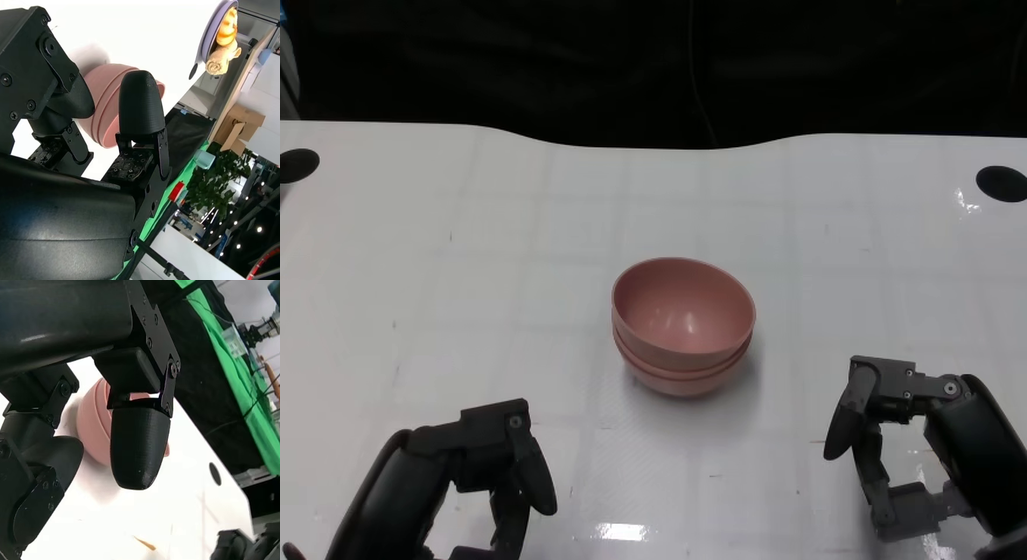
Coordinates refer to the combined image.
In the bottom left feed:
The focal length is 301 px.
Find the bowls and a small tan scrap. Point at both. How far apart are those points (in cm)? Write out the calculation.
Bowls: pixel (90, 419), depth ~ 32.4 cm
Small tan scrap: pixel (145, 544), depth ~ 37.6 cm
Offset across the image ~ 17.0 cm
Depth offset = 37.6 - 32.4 = 5.2 cm
Distance = sqrt(offset across the image**2 + depth offset**2) = sqrt(17.0**2 + 5.2**2) = 17.8 cm
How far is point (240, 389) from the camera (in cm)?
101.8
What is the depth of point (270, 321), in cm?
131.9
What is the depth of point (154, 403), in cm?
13.4
